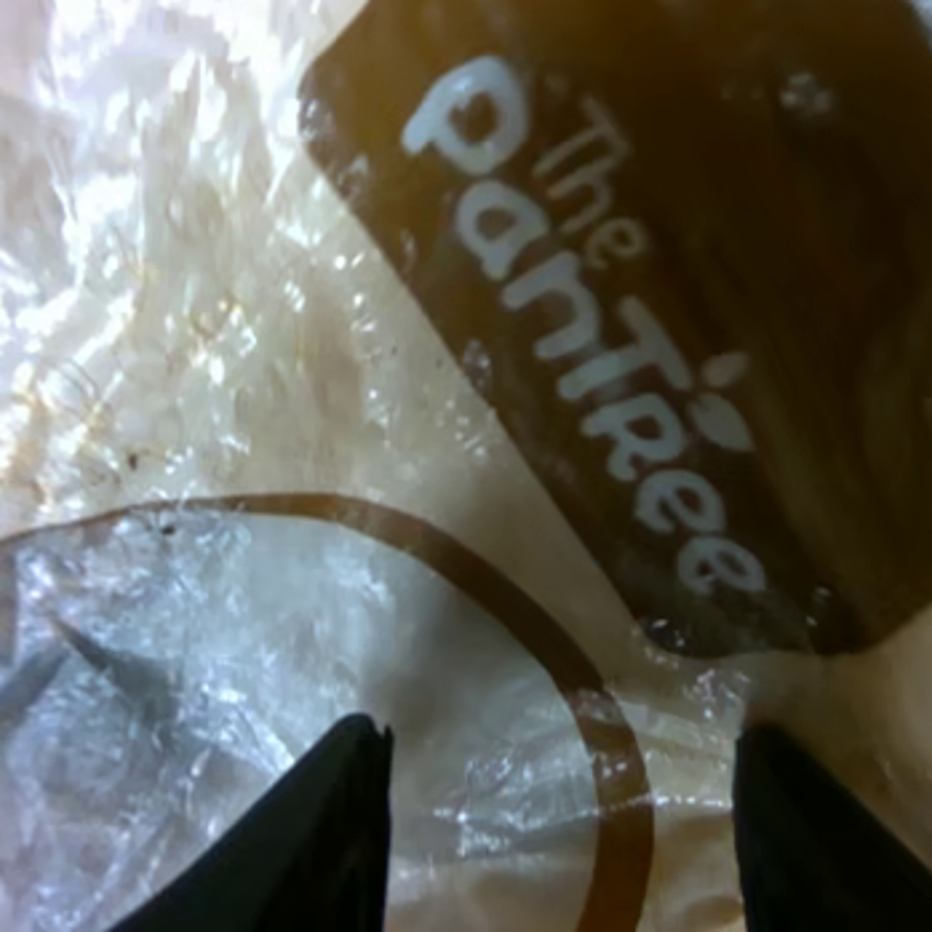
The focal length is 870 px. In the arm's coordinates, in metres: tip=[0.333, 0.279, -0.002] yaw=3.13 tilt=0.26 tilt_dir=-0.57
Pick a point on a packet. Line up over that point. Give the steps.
Packet: at (578, 367)
Spot straight below the gripper: (592, 737)
Offset right in the picture ≈ -0.001 m
Offset up in the picture ≈ 0.043 m
Picture right, in the arm's axes = (cos(yaw), sin(yaw)) = (cos(3.13), sin(3.13)) = (-1.000, 0.012)
Picture up, in the arm's axes = (-sin(yaw), cos(yaw)) = (-0.012, -1.000)
Move = offset right × picture right + offset up × picture up = -0.001 × (-1.000, 0.012) + 0.043 × (-0.012, -1.000) = (0.000, -0.043) m
Goal = tip + move = (0.333, 0.279) + (0.000, -0.043) = (0.333, 0.236) m
Distance to move = √(0.000² + (-0.043)²) = 0.043 m
Lined up before moving (within 0.02 m)? 0.043 ≥ 0.02, so no
